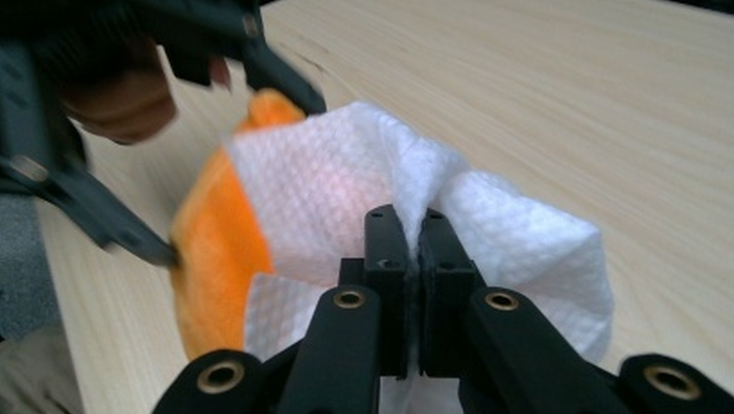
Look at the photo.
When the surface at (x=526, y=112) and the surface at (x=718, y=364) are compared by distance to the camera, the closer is the surface at (x=718, y=364).
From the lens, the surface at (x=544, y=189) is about 0.253 m away.
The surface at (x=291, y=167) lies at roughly 0.112 m from the camera.
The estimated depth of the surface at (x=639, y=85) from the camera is 0.319 m.
